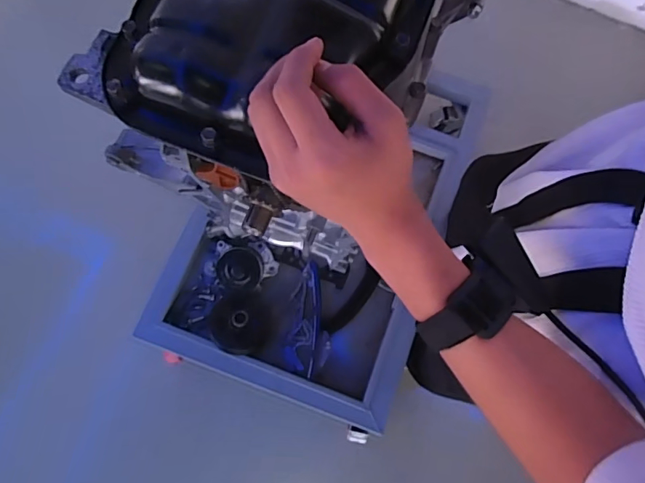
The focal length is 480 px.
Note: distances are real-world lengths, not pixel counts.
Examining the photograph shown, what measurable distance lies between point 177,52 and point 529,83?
164.4 centimetres

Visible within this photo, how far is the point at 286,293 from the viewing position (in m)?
1.144

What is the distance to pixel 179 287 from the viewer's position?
3.697ft

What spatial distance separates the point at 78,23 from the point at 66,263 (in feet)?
2.934

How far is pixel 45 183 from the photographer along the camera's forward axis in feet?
6.190

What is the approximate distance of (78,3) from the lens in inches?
65.11

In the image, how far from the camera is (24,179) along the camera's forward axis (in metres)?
1.851

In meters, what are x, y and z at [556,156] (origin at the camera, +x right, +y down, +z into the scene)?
(0.246, -0.089, 0.506)

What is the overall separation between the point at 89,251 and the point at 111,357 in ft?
1.431

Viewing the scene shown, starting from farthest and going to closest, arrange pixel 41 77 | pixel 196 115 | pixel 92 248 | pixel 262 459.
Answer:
pixel 92 248 > pixel 41 77 > pixel 262 459 > pixel 196 115

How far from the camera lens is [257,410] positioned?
179.2 centimetres

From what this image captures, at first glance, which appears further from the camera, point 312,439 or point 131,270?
point 131,270

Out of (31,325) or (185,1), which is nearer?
(185,1)

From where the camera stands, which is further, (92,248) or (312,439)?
(92,248)

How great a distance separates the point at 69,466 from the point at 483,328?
1.661 metres

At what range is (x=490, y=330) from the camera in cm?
29.6

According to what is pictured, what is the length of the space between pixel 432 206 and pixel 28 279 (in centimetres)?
154.4

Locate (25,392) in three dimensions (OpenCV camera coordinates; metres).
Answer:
(-1.021, 0.520, 1.656)

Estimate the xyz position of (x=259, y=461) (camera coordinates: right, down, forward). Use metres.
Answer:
(-0.198, 0.697, 1.523)

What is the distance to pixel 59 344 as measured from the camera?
5.915ft

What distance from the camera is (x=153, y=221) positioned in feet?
6.681

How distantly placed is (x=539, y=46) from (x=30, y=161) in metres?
1.904

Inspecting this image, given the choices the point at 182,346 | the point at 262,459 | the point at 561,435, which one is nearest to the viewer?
the point at 561,435
